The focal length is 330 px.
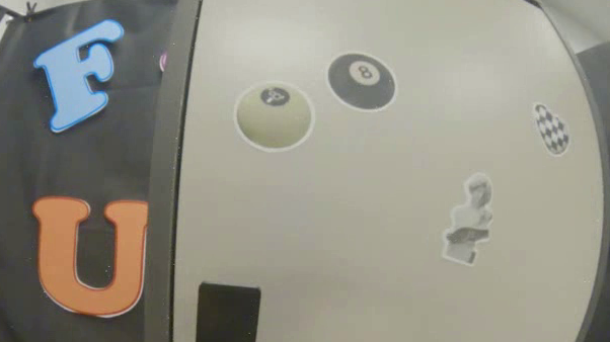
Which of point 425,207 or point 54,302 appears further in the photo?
point 54,302

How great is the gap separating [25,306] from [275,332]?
0.74 meters

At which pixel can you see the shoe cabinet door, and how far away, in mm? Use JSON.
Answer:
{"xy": [380, 266], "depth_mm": 186}

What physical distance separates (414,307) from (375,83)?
0.16m

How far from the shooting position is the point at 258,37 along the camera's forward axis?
0.680ft

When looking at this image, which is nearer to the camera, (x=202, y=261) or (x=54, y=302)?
(x=202, y=261)

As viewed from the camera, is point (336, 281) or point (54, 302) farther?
point (54, 302)

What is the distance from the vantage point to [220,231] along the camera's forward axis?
0.586 ft

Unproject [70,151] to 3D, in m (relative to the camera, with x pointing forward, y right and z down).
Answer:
(0.649, -0.542, -0.083)

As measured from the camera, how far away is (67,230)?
0.59 metres

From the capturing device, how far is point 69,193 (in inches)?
24.30

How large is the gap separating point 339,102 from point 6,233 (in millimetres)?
827

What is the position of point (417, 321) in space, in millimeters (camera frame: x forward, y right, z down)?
(183, 77, 102)

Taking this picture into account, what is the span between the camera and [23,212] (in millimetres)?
576

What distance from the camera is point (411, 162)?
0.20 m

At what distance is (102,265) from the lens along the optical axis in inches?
22.89

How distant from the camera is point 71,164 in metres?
0.64

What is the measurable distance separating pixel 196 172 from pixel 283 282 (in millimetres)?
88
